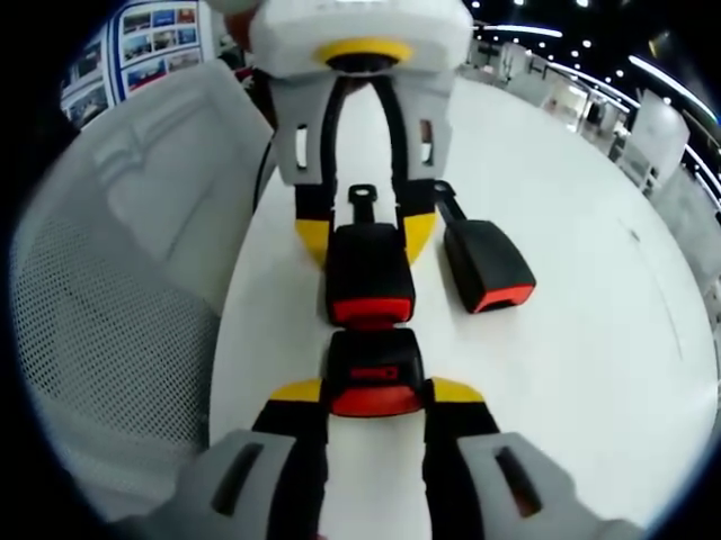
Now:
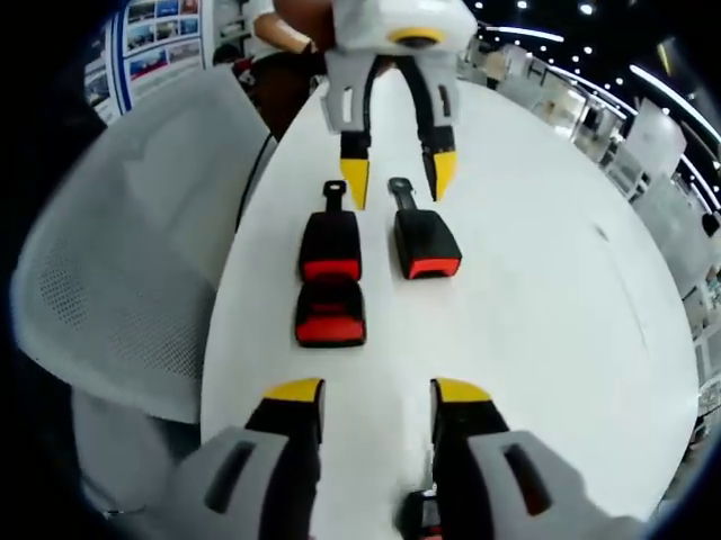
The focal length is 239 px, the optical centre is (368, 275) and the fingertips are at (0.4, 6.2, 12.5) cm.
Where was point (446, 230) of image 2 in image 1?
[511, 246]
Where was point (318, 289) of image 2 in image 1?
[356, 345]
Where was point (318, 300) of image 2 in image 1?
[358, 364]
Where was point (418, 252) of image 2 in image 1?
[488, 280]
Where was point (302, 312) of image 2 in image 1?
[336, 377]
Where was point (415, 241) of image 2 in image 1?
[481, 265]
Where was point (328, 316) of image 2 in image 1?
[377, 386]
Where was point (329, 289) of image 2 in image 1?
[372, 345]
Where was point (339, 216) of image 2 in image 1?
[373, 231]
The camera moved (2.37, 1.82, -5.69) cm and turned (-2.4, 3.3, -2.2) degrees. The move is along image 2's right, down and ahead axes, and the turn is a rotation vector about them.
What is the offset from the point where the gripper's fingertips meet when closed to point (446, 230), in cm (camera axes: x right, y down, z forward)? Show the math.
In image 1: (511, 246)
Lens distortion: too large to triangulate
Estimated depth ≈ 21.0 cm
Right of the camera ≈ 7.2 cm
Down from the camera ≈ -4.2 cm
Offset = (right, down, depth) − fingertips = (7.2, -4.2, 21.0) − (0.4, 6.2, 12.5) = (6.8, -10.4, 8.5) cm
If I closed now, would that point be between the fingertips? no
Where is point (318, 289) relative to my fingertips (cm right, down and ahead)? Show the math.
In image 1: (356, 345)
Lens distortion: small
With the camera's turn undone = (356, 345) rotated by (2.4, -3.3, 2.2) degrees = (340, 334)
Disparity in y = 334 − 289 = 45 px
Pixels from centre = 334 − 275 = 59 px
Depth = (focal length × move down − pixels from centre × move ahead) / disparity = (239 × 1.82 − 59 × (-5.69)) / 45 = (434.98 − (-335.71)) / 45 = 770.69 / 45 = 17.1 cm
Right of the camera = (x − centre x) × depth / focal length = (318 − 368) × 17.1 / 239 = -3.6 cm
Down from the camera = (y − centre y) × depth / focal length = (289 − 275) × 17.1 / 239 = 1.0 cm
Offset = (right, down, depth) − fingertips = (-3.6, 1.0, 17.1) − (0.4, 6.2, 12.5) = (-4.0, -5.2, 4.6) cm
If I closed now, would that point be between the fingertips? no
